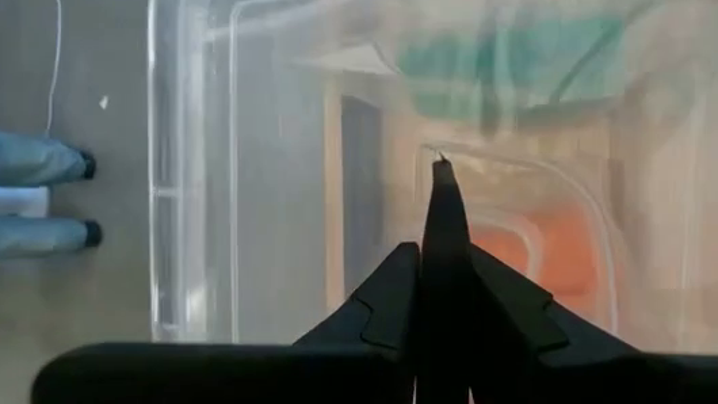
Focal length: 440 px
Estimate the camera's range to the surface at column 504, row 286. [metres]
0.08 m
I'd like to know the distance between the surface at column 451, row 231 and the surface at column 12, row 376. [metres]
2.27 m
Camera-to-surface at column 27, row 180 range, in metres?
1.28 m
